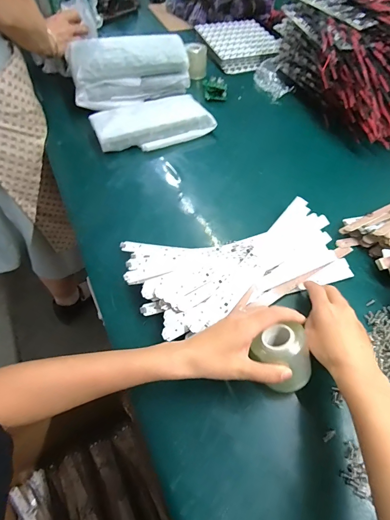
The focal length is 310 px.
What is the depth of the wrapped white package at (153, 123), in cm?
67.1
